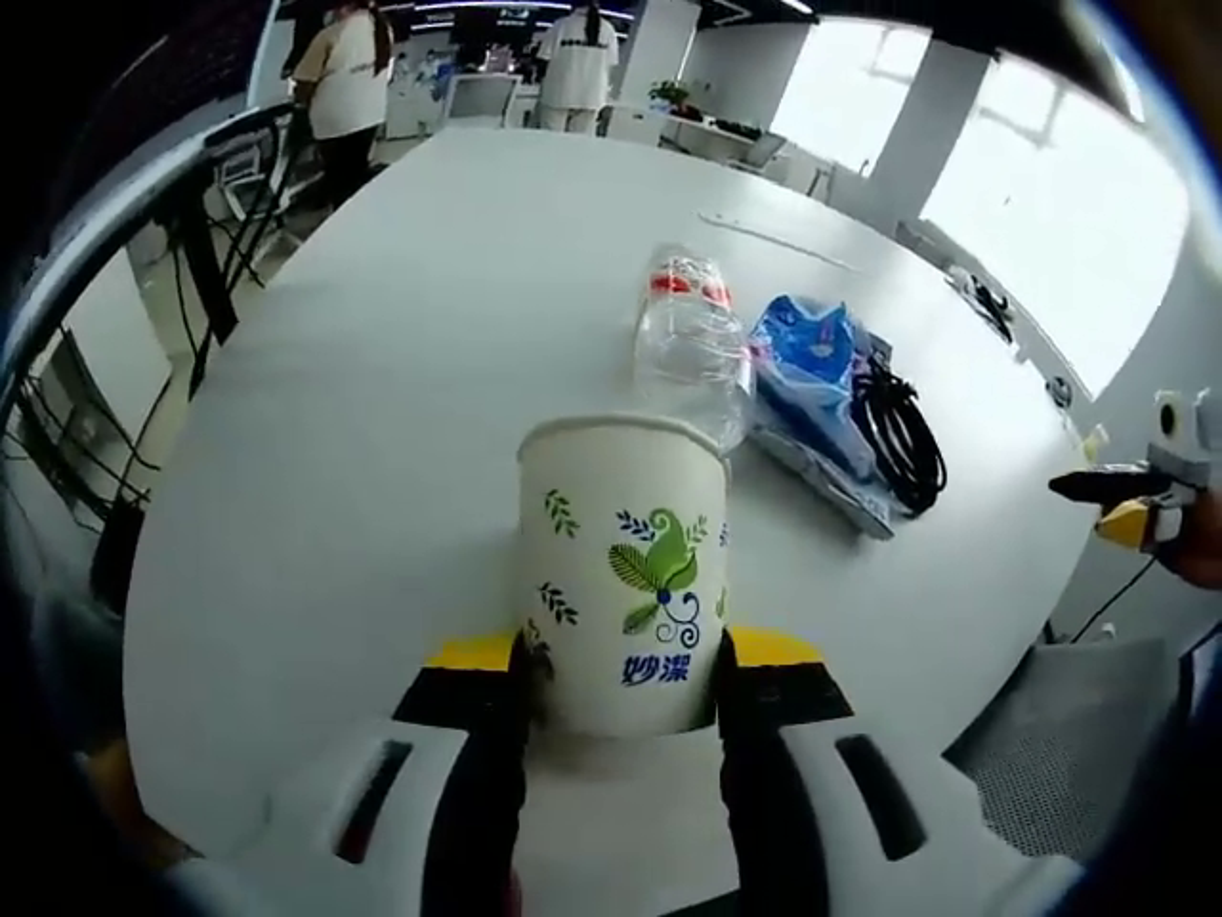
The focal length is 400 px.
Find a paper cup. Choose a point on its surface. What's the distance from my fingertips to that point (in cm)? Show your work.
Where the fingertips would meet: at (616, 610), depth: about 12.4 cm
Paper cup: at (621, 553), depth: about 9.1 cm
Forward = object depth - fingertip depth = 9.1 - 12.4 = -3.3 cm
Right of the fingertips: about 0.2 cm
Down from the fingertips: about -2.8 cm
Distance = sqrt(forward^2 + right^2 + down^2) = sqrt((-3.3)^2 + 0.2^2 + (-2.8)^2) = 4.3 cm
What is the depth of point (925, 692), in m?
0.143
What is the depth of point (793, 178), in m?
2.886
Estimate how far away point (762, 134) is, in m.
2.351
